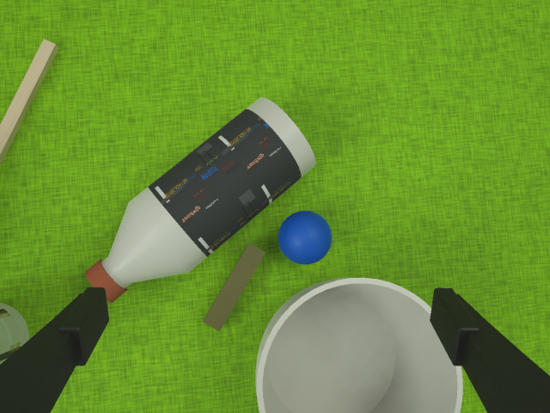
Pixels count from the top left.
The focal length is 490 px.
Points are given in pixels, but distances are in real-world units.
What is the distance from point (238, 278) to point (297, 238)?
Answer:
About 0.058 m.
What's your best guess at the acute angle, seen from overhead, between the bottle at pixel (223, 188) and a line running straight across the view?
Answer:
About 41°.
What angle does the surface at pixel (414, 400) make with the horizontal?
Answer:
About 83°.
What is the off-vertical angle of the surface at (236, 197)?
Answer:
About 61°.
